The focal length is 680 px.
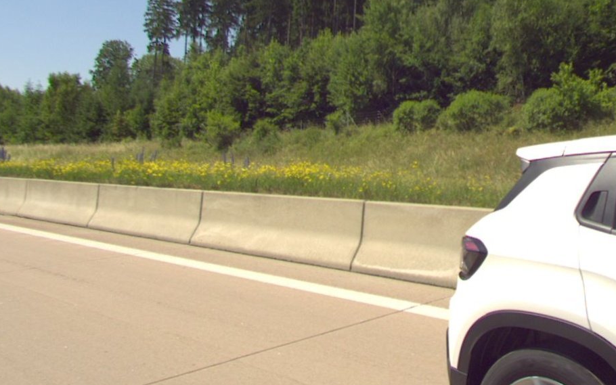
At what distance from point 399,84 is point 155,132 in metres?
34.3

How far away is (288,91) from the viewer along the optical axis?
2343 inches

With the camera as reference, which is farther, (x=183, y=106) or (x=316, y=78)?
(x=183, y=106)

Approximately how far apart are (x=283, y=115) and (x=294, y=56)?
5.99 metres

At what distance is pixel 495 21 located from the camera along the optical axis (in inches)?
1861

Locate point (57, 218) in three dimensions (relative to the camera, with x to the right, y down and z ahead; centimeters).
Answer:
(-494, 46, 1435)

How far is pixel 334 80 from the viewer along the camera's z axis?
55136mm

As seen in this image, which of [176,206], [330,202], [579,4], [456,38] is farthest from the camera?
[456,38]

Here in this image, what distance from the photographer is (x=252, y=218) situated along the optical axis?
9.72 meters

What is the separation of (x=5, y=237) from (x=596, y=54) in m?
40.4

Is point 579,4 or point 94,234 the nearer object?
point 94,234

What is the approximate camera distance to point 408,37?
51.0 metres

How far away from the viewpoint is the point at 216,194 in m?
10.5

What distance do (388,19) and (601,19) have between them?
16.2 m

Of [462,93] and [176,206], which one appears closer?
[176,206]

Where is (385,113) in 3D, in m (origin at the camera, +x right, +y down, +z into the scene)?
(6.19, -6.11, 52.87)

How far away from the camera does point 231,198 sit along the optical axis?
10.2 meters

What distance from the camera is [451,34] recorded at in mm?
49979

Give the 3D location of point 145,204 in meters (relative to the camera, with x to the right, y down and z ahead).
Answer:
(-2.72, 0.17, 11.99)

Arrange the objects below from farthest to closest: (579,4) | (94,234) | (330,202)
1. (579,4)
2. (94,234)
3. (330,202)

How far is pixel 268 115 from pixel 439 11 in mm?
18529

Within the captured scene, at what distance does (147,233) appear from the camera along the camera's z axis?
11.6 metres

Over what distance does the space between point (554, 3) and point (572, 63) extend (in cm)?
406
